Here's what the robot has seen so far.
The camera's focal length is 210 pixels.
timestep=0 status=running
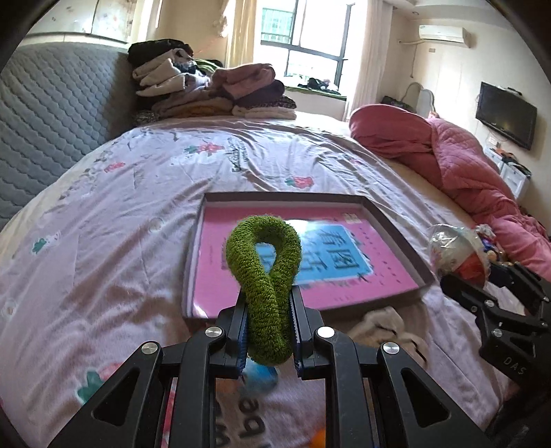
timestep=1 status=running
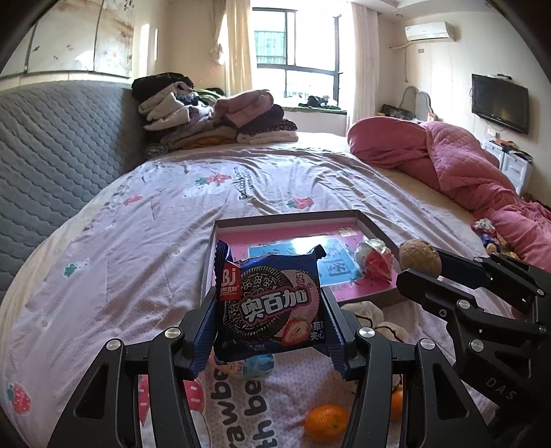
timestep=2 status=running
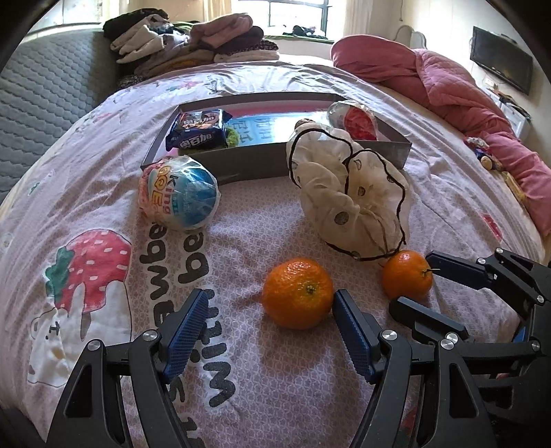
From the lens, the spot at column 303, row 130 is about 13 centimetres away.
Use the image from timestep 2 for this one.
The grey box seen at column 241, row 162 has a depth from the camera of 18 centimetres.
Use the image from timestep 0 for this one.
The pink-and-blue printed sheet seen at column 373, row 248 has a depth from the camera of 30 centimetres.
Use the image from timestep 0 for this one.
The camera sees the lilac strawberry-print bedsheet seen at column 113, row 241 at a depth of 25 centimetres.
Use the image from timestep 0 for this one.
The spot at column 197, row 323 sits 17 centimetres from the camera.
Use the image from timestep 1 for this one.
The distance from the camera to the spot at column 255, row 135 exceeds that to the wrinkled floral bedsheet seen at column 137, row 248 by 80 centimetres.
